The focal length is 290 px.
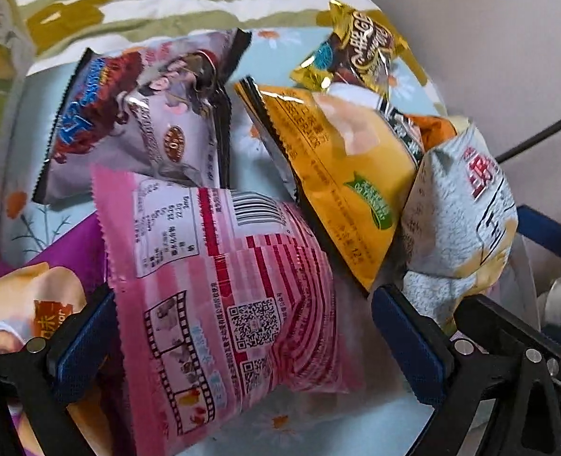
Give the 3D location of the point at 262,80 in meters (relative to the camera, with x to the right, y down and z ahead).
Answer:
(-0.013, -0.121, 0.218)

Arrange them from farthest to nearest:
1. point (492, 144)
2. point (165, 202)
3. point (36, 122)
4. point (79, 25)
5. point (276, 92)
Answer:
point (492, 144) → point (79, 25) → point (36, 122) → point (276, 92) → point (165, 202)

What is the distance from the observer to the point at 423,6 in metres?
0.57

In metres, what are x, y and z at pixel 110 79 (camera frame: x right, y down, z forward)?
(-0.090, -0.078, 0.121)

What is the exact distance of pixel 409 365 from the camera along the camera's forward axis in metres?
0.07

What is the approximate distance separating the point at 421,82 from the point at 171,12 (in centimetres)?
56.2

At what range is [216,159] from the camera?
0.13 metres

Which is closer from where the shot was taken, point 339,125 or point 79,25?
point 339,125

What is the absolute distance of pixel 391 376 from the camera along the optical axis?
16.5cm

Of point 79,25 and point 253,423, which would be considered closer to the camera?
point 253,423

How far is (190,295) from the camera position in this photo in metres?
0.09

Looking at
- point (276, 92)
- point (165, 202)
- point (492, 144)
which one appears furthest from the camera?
point (492, 144)

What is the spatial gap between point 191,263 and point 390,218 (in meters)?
0.10

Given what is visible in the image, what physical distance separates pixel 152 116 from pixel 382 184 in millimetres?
117

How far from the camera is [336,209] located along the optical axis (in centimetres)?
13.6

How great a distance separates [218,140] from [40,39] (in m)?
0.61

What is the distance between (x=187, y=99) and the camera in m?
0.13

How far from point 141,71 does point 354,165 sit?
12.2cm

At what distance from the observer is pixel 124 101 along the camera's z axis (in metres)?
0.12

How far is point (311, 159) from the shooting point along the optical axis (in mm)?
131

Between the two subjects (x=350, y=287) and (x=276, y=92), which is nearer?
(x=276, y=92)

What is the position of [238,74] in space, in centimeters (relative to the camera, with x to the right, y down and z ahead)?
(-3.3, -12.7, 21.6)

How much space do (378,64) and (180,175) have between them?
0.19 metres
